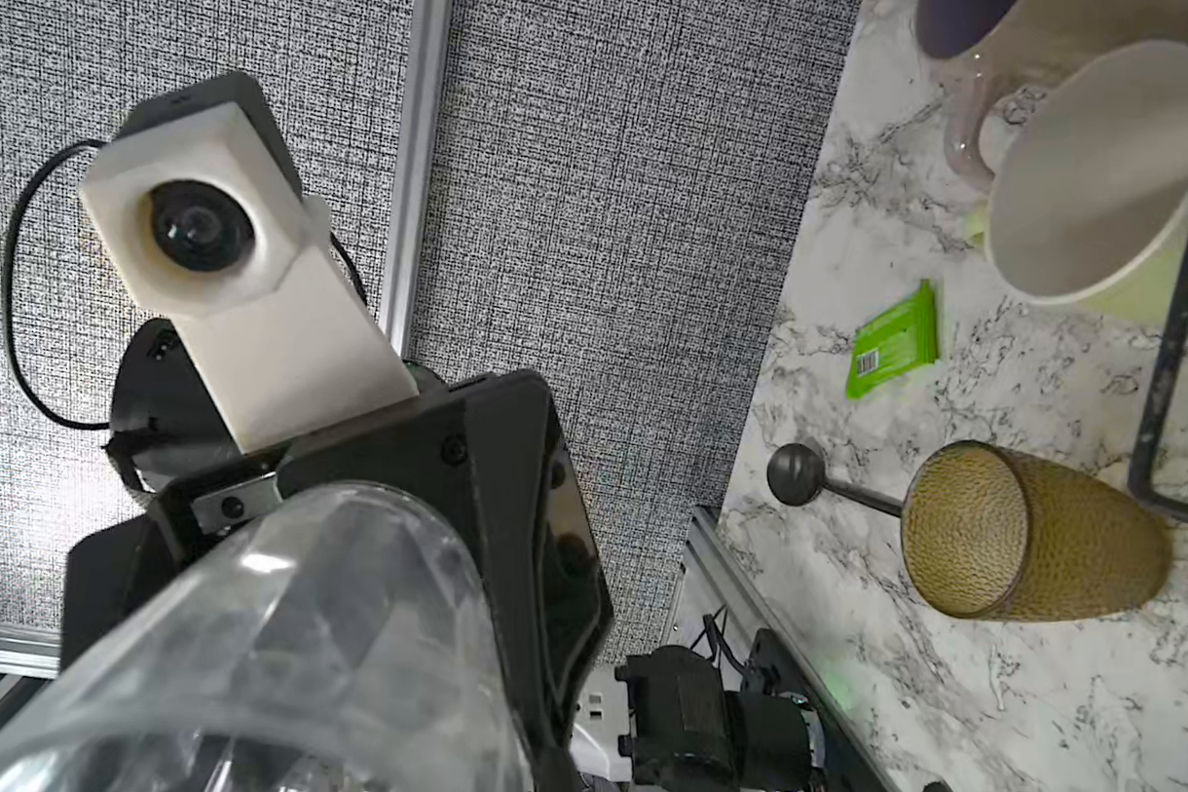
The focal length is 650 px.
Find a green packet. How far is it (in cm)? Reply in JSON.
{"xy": [896, 342], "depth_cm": 45.0}
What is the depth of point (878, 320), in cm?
47.0
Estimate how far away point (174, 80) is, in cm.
63.3
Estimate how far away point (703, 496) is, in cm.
78.9
